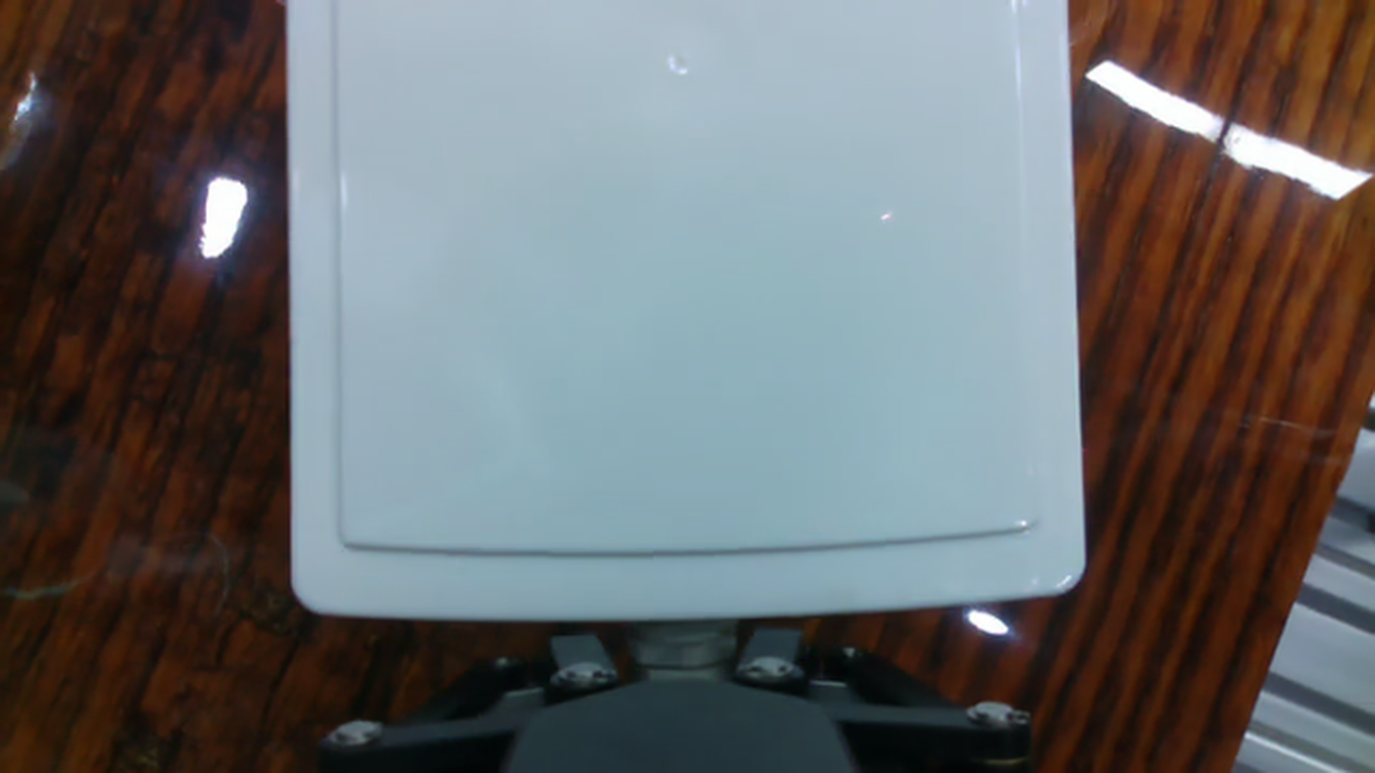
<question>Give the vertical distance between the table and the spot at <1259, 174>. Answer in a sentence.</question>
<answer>Measured up from the table, the spot at <1259, 174> is at 0.0 in.</answer>
